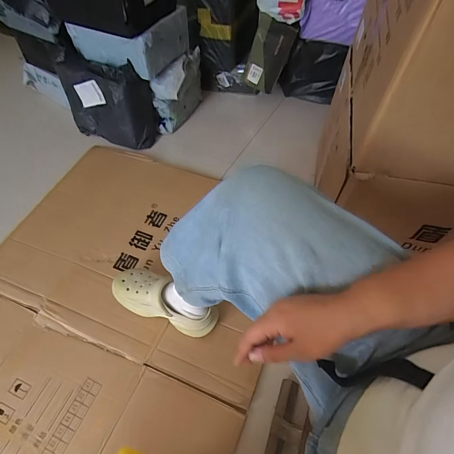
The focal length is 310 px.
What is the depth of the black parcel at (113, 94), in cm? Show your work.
Endpoints: (66, 50), (150, 148)
True span: about 47.4 cm
Span in pixels = sqrt((150 - 66)^2 + (148 - 50)^2) = 129 px
Depth = focal length * true span / span in pixels = 310 * 47.4 / 129 = 113.9 cm
